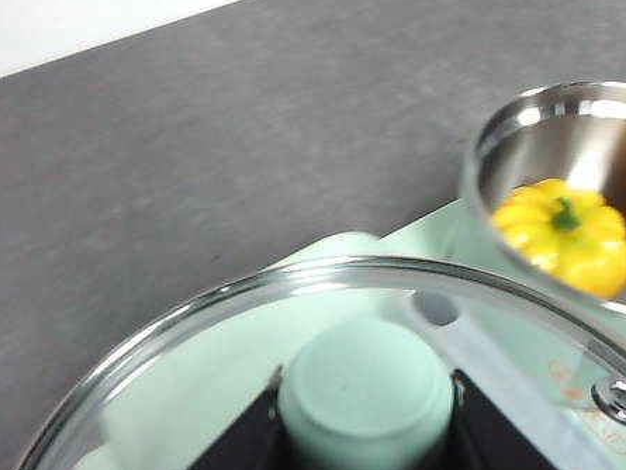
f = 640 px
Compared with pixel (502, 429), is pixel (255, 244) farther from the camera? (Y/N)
Y
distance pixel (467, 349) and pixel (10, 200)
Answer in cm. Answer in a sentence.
Taking depth into account, pixel (467, 349) and pixel (10, 200) are 42.5 centimetres apart.
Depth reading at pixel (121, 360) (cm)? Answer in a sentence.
Measured from the camera, pixel (121, 360) is 17.0 centimetres away.
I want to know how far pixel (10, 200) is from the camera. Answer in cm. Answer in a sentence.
From the lens, pixel (10, 200) is about 50.2 centimetres away.
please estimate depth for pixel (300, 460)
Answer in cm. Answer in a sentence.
Seen from the camera, pixel (300, 460) lies at a depth of 10.6 centimetres.
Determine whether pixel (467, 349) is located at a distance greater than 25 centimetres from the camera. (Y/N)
N
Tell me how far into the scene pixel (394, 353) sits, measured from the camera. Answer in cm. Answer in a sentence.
The camera's distance to pixel (394, 353) comes out to 11.1 centimetres.
